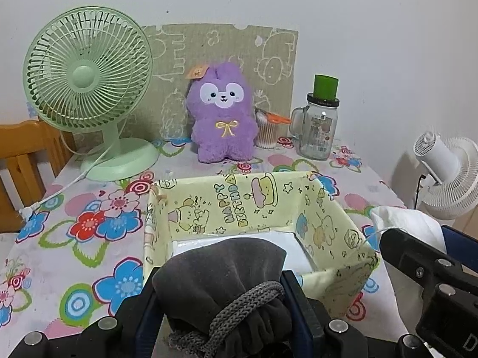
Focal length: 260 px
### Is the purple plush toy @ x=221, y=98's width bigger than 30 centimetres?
no

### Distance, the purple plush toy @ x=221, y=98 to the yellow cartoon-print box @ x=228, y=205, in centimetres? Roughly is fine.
The distance is about 28 centimetres.

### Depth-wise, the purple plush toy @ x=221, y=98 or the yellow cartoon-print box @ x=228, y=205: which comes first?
The yellow cartoon-print box, I think.

